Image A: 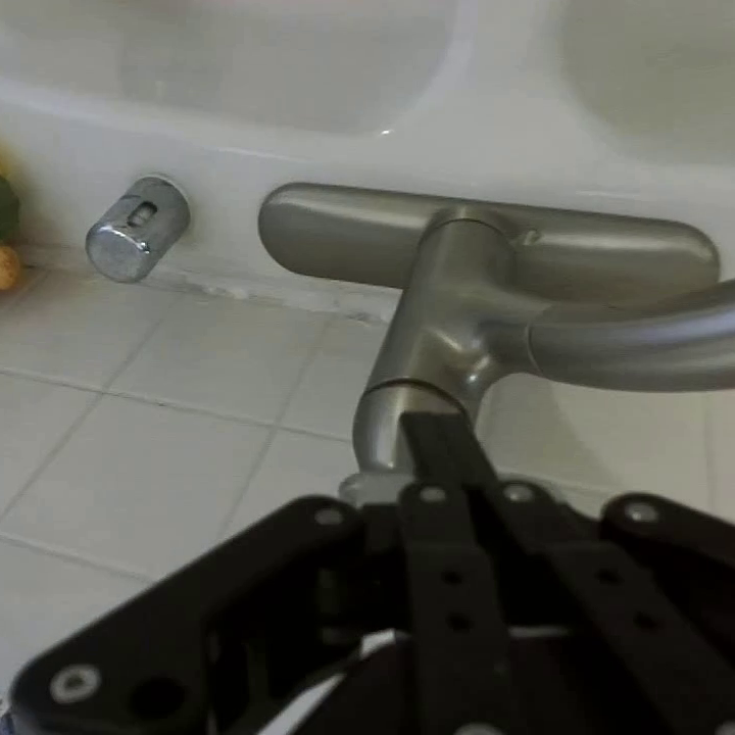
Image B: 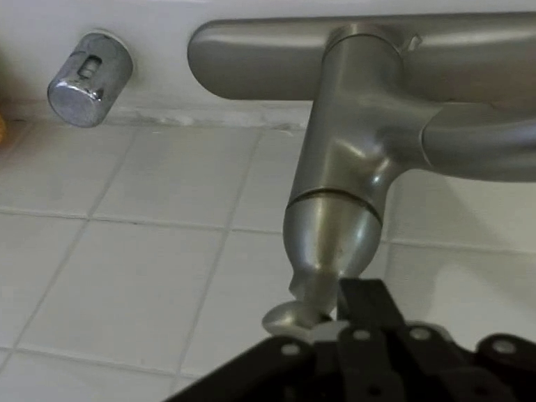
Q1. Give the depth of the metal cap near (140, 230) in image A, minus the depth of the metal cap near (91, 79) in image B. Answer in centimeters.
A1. 7.7

